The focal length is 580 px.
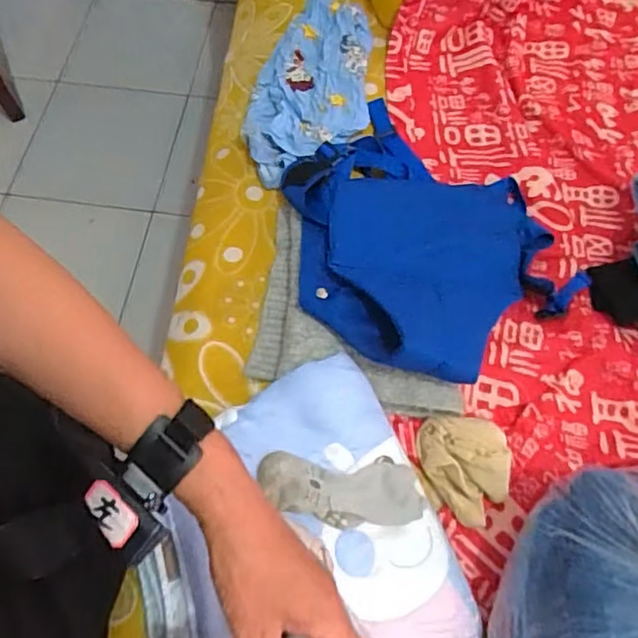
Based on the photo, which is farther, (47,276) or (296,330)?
(296,330)

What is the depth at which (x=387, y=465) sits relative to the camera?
62.3cm

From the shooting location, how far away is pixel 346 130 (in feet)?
2.550

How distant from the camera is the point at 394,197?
0.727 meters

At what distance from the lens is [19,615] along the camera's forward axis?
0.316 m

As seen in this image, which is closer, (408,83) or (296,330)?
(296,330)

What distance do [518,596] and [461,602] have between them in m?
0.058

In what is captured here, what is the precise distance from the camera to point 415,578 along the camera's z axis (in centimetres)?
58.5

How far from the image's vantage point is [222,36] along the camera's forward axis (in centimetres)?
153.1

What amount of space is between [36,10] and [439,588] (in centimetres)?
175.8

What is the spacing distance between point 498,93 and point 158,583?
752 mm

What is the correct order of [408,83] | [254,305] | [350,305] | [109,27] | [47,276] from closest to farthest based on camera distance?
[47,276], [350,305], [254,305], [408,83], [109,27]

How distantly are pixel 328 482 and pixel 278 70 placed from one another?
0.565 meters

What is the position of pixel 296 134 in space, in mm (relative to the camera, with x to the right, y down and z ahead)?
(-33, -254, 766)

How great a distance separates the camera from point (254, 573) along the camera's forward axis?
35.8 centimetres

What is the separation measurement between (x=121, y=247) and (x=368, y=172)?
33.75 inches

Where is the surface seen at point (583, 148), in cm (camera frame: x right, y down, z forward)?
(36.0, -23.8, 80.0)

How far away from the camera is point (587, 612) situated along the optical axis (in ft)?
1.658

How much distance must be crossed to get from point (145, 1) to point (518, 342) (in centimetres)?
148.7

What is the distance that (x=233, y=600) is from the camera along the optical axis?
14.05 inches

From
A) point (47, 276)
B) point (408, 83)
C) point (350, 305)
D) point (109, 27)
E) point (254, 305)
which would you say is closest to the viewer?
point (47, 276)

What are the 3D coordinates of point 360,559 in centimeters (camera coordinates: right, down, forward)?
(3.5, 21.6, 58.4)

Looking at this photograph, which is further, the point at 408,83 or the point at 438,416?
the point at 408,83
